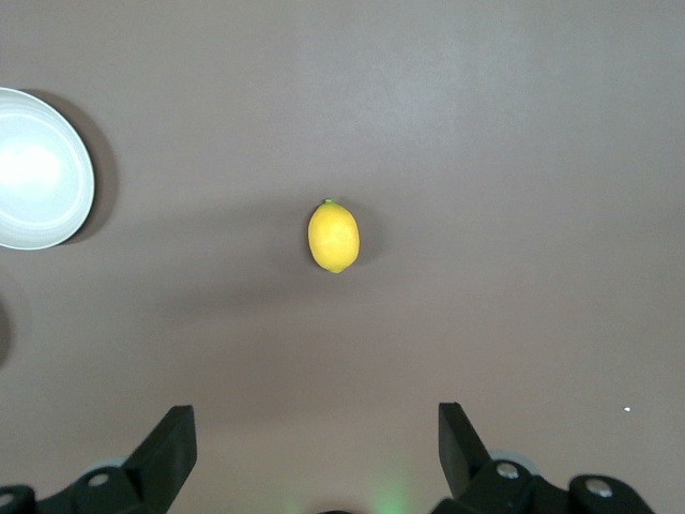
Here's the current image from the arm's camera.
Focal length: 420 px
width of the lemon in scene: 3.0 inches
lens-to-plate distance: 20.8 inches
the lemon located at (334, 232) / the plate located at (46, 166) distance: 15.1 inches
